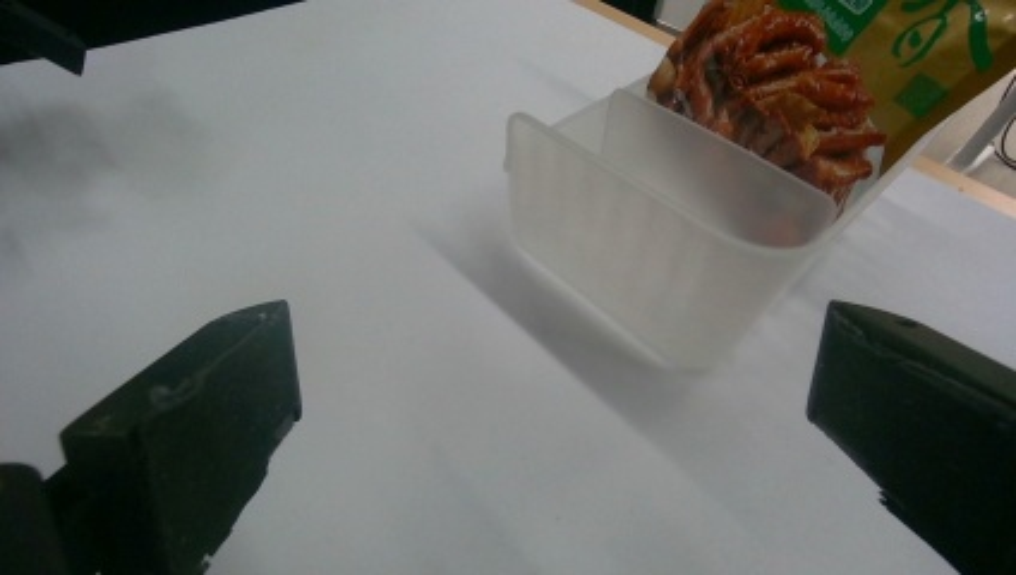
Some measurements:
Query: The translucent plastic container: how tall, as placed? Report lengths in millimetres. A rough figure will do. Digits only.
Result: 90
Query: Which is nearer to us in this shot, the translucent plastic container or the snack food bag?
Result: translucent plastic container
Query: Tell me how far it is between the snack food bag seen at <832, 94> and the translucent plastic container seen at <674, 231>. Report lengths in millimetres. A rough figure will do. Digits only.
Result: 122
